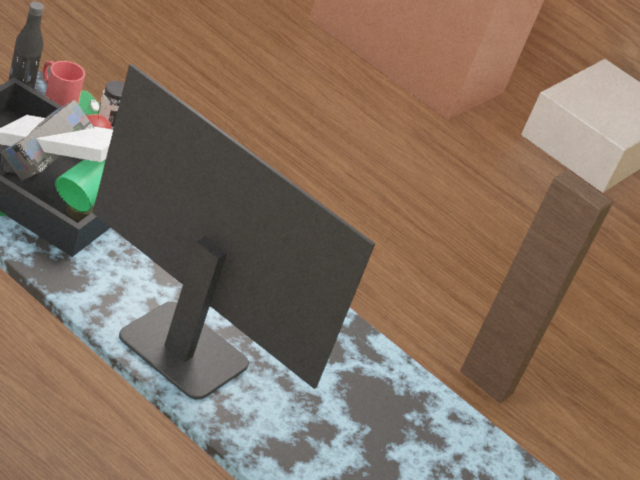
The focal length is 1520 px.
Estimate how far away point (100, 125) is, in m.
3.306
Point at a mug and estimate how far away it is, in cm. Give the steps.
Location: (63, 81)
Opposite edges: (47, 83), (82, 83)
Size in pixels = 82 - 47 = 35 px
Physical size ≈ 7.8 cm
Depth = focal length · physical size / size in pixels = 1520 · 7.8 / 35 = 338.7 cm
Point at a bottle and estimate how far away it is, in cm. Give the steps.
Location: (28, 48)
Opposite edges: (16, 41), (42, 46)
Size in pixels = √((42 - 16)² + (46 - 41)²) = 26 px
Physical size ≈ 5.5 cm
Depth = focal length · physical size / size in pixels = 1520 · 5.5 / 26 = 321.5 cm
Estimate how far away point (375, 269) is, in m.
4.761
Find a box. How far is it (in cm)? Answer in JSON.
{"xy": [31, 150], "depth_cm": 307.0}
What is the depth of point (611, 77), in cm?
569.9
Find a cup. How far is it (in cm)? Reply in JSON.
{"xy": [80, 184], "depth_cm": 306.1}
